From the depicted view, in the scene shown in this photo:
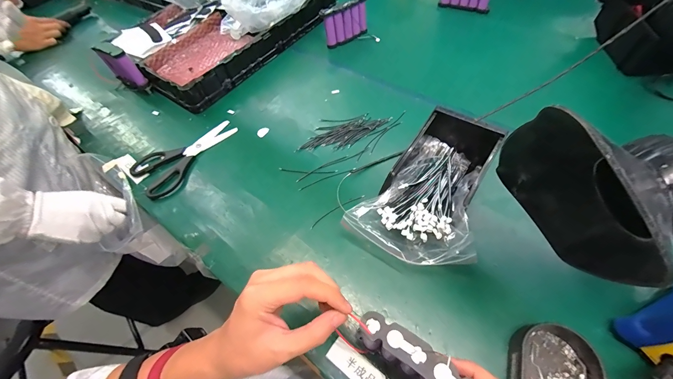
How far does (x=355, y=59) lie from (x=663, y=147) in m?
0.559

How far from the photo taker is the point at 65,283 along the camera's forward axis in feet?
1.896

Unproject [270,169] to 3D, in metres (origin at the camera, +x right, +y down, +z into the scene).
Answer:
(-0.114, -0.035, 0.487)

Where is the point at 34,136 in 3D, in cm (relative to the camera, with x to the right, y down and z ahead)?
(-53.0, -9.2, 49.7)

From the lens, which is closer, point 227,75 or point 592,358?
point 592,358

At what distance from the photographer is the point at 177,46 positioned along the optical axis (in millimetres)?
664

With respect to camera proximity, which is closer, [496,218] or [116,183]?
[496,218]

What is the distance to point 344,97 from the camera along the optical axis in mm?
578

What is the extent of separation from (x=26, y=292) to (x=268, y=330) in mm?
599

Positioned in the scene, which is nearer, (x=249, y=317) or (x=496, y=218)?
(x=249, y=317)

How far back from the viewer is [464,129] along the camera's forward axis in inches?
18.14

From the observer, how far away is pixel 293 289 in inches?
9.48

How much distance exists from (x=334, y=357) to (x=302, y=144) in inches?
13.12

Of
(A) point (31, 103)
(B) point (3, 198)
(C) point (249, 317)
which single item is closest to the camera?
(C) point (249, 317)

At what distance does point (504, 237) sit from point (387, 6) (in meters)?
0.797

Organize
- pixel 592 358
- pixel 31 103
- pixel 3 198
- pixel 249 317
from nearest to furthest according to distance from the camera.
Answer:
pixel 249 317
pixel 592 358
pixel 3 198
pixel 31 103

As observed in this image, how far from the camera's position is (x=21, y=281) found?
0.511 meters

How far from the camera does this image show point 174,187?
0.482 metres

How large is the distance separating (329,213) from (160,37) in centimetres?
63.0

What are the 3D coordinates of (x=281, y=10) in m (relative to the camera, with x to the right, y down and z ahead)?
(-0.121, -0.394, 0.623)

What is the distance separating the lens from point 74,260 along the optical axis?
0.572 meters

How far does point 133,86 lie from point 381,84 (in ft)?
1.868

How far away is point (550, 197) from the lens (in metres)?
0.283
